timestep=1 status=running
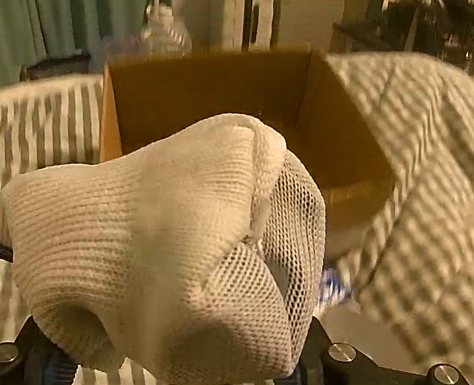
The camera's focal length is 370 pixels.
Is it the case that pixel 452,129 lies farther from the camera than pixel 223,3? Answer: no
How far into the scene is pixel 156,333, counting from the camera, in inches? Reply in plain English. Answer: From where the picture was taken, pixel 156,333 is about 2.6 in away.
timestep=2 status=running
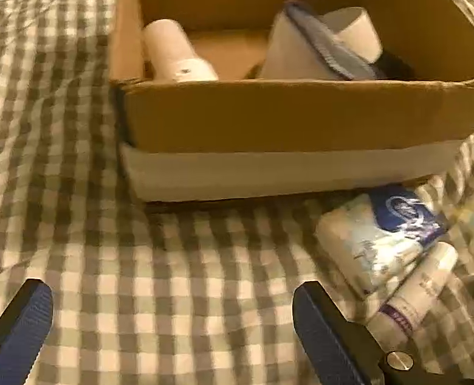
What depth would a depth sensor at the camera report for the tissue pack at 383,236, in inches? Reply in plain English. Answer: The camera depth at the tissue pack at 383,236 is 8.2 in.
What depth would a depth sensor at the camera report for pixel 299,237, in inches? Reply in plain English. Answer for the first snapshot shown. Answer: The z-distance from the camera to pixel 299,237 is 3.1 in.
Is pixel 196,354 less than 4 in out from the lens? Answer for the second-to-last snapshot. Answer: yes
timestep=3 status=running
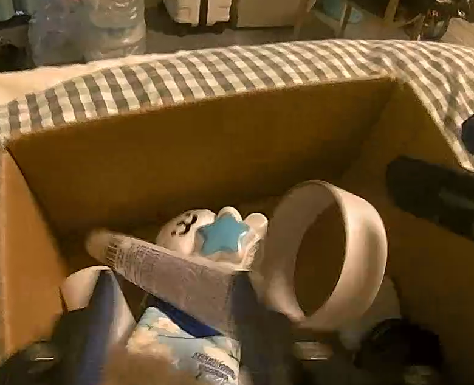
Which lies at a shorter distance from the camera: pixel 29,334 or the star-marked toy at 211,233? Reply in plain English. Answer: Of pixel 29,334 and the star-marked toy at 211,233, the camera is closer to pixel 29,334.
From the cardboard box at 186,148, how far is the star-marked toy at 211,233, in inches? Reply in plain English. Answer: The direct distance between the cardboard box at 186,148 and the star-marked toy at 211,233 works out to 1.9 in.
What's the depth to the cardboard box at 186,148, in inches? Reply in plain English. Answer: As far as I can tell, the cardboard box at 186,148 is 7.5 in from the camera.
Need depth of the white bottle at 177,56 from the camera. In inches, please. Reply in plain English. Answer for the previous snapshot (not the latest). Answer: Relative to the camera, the white bottle at 177,56 sits at a depth of 9.6 in.
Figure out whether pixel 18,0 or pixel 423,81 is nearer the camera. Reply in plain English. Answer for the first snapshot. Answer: Weighing pixel 423,81 against pixel 18,0 for camera distance, the nearer is pixel 423,81.
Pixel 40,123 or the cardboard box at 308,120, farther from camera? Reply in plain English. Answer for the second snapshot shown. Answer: Of pixel 40,123 and the cardboard box at 308,120, the one sitting further away is pixel 40,123.
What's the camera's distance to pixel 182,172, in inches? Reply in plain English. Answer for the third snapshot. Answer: The distance from the camera to pixel 182,172 comes out to 8.1 in.
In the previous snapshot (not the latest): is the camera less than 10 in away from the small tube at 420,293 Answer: yes
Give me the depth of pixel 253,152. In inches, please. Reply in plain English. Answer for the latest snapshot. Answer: Pixel 253,152 has a depth from the camera of 8.4 in.
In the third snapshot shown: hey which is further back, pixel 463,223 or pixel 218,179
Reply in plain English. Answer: As for pixel 463,223 and pixel 218,179, the farther away is pixel 218,179.
